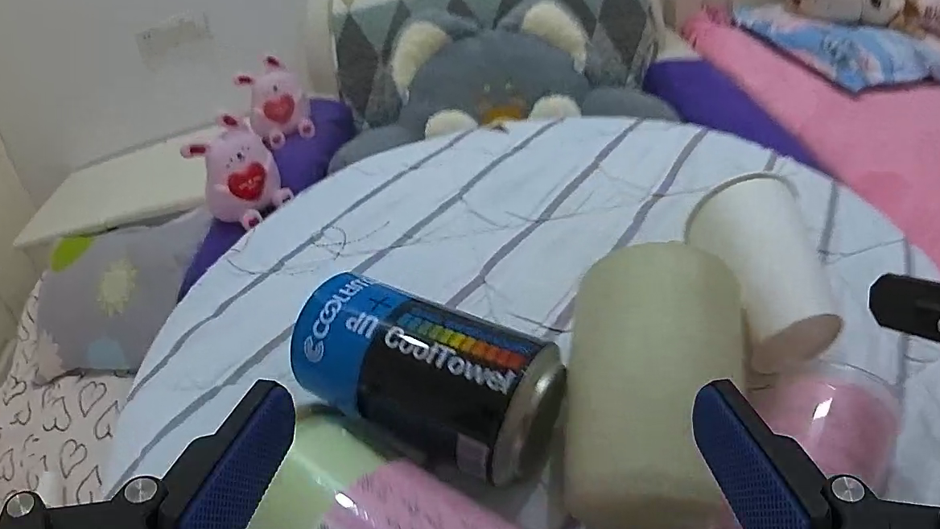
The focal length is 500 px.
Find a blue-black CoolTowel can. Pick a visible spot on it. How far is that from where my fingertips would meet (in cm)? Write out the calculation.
Where the fingertips would meet: at (489, 371), depth ≈ 13.1 cm
Blue-black CoolTowel can: at (472, 390), depth ≈ 17.2 cm
Forward = object depth - fingertip depth = 17.2 - 13.1 = 4.1 cm
Right of the fingertips ≈ -0.6 cm
Down from the fingertips ≈ 1.8 cm
Distance = sqrt(forward^2 + right^2 + down^2) = sqrt(4.1^2 + (-0.6)^2 + 1.8^2) = 4.5 cm
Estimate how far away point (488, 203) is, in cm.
35.2
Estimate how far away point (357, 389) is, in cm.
18.7
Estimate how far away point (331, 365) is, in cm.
19.3
